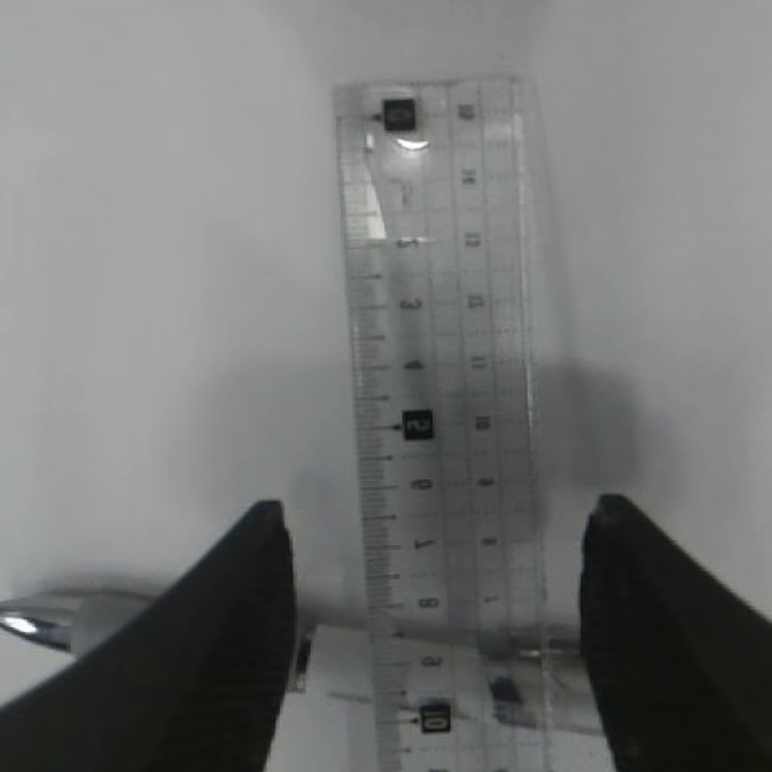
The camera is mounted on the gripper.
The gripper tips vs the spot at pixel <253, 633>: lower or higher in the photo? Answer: Higher
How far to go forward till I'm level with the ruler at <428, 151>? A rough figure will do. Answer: About 3 cm
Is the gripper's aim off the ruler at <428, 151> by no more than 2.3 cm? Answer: No
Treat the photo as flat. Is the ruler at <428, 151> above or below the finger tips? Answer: Above
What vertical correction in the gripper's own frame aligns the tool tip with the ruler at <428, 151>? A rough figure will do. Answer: Up: 5 cm
